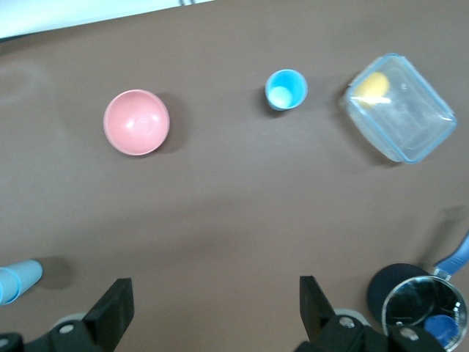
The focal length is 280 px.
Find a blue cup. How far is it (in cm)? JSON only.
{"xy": [287, 86], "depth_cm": 61.9}
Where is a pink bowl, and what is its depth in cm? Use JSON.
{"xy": [135, 115], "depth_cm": 62.1}
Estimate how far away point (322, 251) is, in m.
0.65
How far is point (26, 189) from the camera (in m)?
0.65
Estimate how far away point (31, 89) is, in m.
0.64
